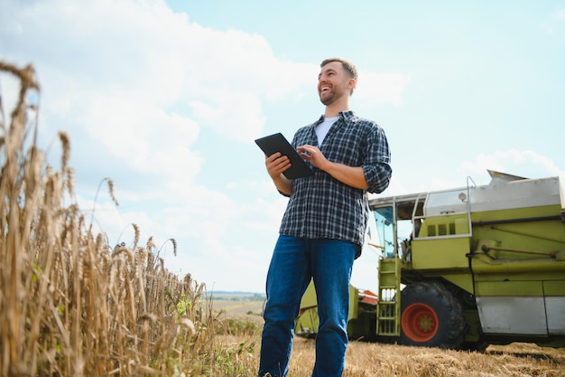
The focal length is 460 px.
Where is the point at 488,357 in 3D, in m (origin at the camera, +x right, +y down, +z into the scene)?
(2.53, 2.07, 5.67)

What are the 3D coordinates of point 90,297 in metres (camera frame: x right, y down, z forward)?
(-0.70, 0.40, 1.69)

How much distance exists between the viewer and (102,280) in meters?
1.68

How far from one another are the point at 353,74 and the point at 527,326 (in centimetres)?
610

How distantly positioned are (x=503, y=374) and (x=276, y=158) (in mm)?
3048

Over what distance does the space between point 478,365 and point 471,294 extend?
12.0 feet

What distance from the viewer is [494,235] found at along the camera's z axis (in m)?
8.11

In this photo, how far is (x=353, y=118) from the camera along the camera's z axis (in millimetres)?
3059

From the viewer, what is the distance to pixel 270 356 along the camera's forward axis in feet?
8.80

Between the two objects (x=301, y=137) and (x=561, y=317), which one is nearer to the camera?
(x=301, y=137)

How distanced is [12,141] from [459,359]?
522 cm

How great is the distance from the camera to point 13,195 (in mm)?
1269

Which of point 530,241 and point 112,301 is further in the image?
point 530,241

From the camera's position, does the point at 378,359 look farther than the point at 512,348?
No

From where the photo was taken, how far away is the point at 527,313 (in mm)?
7320

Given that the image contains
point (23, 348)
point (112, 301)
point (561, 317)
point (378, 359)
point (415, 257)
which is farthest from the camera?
point (415, 257)

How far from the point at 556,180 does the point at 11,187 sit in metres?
8.33

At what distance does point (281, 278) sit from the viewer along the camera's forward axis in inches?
107

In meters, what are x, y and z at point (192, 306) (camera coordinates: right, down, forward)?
(-0.62, 0.82, 3.19)

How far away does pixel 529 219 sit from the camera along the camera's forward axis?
7758 mm

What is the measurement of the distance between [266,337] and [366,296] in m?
7.87

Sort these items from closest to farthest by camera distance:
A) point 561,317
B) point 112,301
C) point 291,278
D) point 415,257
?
1. point 112,301
2. point 291,278
3. point 561,317
4. point 415,257

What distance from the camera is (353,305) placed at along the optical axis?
9.16 m
